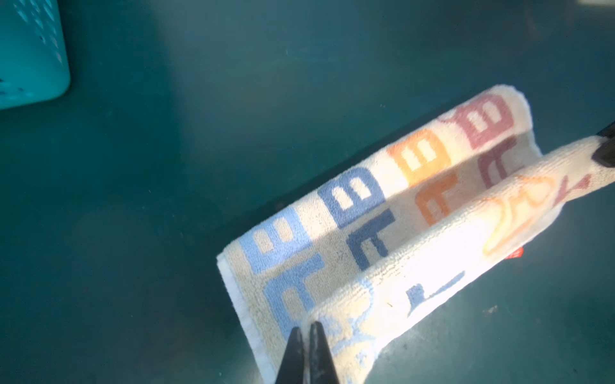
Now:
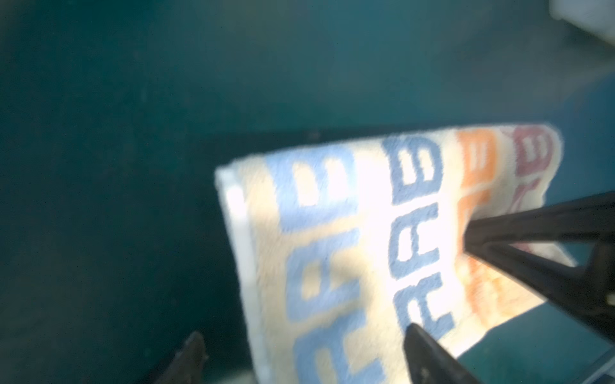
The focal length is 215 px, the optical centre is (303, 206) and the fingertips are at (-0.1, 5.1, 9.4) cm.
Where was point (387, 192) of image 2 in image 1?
[329, 222]
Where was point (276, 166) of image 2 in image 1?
[242, 239]
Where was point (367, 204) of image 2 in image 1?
[316, 236]
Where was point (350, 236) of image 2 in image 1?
[313, 260]
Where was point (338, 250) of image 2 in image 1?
[307, 274]
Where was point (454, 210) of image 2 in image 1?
[414, 206]
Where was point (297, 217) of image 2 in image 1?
[261, 261]
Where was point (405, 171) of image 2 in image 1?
[341, 200]
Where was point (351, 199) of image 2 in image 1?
[301, 237]
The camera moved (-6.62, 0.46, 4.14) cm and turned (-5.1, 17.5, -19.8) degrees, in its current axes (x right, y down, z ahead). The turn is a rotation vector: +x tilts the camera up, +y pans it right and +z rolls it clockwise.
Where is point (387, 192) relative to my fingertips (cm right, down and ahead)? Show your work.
In image 1: (329, 222)
Lens distortion: small
With the camera's turn undone = (329, 222) rotated by (5.1, -17.5, 19.8) degrees = (260, 200)
Shift in x = 260 - 387 = -127 px
Pixels from centre = 260 - 303 = -43 px
Depth = (focal length * move right - pixels from centre * move ahead) / shift = (215 * (-6.62) - (-43) * 4.14) / (-127) = (-1423.3 - (-178.02)) / (-127) = -1245.28 / (-127) = 9.8 cm
Right of the camera = (x - centre x) * depth / focal length = (387 - 303) * 9.8 / 215 = 3.8 cm
Down from the camera = (y - centre y) * depth / focal length = (192 - 206) * 9.8 / 215 = -0.6 cm
From the fingertips = (right, down, depth) - fingertips = (3.8, -0.6, 9.8) - (-0.1, 5.1, 9.4) = (3.9, -5.7, 0.4) cm
Would the fingertips close on that exact spot? no
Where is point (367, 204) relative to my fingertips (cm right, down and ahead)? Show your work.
In image 1: (316, 236)
Lens distortion: small
With the camera's turn undone = (316, 236) rotated by (5.1, -17.5, 19.8) degrees = (243, 209)
Shift in x = 243 - 367 = -124 px
Pixels from centre = 243 - 303 = -60 px
Depth = (focal length * move right - pixels from centre * move ahead) / shift = (215 * (-6.62) - (-60) * 4.14) / (-124) = (-1423.3 - (-248.4)) / (-124) = -1174.9 / (-124) = 9.5 cm
Right of the camera = (x - centre x) * depth / focal length = (367 - 303) * 9.5 / 215 = 2.8 cm
Down from the camera = (y - centre y) * depth / focal length = (204 - 206) * 9.5 / 215 = -0.1 cm
From the fingertips = (right, down, depth) - fingertips = (2.8, -0.1, 9.5) - (-0.1, 5.1, 9.4) = (2.9, -5.2, 0.1) cm
Would the fingertips close on that exact spot? no
